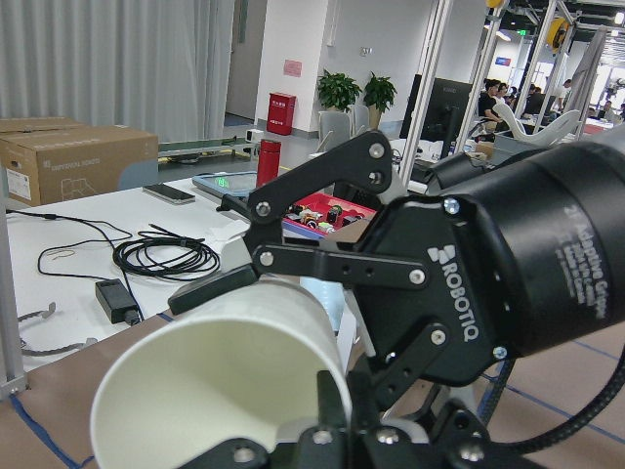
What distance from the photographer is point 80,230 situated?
1.108 meters

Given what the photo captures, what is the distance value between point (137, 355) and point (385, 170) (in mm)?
113

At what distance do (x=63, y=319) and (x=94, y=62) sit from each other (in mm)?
3267

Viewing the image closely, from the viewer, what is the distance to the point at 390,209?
0.177 m

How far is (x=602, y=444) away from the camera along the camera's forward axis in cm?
61.1

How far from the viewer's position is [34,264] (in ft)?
3.062

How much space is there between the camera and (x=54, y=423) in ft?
1.636

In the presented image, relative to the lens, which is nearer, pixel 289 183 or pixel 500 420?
pixel 289 183

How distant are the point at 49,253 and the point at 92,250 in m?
0.085

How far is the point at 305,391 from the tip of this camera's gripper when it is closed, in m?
0.052

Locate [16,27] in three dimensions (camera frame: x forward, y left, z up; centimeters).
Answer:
(293.6, 195.1, 136.2)

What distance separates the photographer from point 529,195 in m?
0.163

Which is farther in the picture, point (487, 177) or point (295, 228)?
point (295, 228)

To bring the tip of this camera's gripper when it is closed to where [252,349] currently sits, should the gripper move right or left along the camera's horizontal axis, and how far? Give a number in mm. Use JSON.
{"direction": "left", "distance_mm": 42}

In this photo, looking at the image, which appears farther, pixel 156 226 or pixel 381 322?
pixel 156 226

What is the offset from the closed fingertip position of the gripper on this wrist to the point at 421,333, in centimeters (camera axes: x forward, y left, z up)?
(1.4, -2.9, 2.0)

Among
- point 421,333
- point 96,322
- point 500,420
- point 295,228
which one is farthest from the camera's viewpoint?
point 295,228

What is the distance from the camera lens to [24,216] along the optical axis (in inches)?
44.32

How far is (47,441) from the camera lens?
1.565 feet

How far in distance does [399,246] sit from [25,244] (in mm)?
1063

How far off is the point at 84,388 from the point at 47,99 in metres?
3.371

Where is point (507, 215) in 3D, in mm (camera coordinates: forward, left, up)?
(162, -69, 8)

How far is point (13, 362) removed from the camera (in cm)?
50.6

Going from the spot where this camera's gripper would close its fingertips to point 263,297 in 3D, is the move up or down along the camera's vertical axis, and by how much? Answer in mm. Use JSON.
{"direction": "up", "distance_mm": 35}

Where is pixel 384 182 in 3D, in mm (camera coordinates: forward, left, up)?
(173, -27, 21)

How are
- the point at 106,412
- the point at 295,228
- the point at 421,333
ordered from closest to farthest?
the point at 106,412 < the point at 421,333 < the point at 295,228

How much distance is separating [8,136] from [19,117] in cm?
58.3
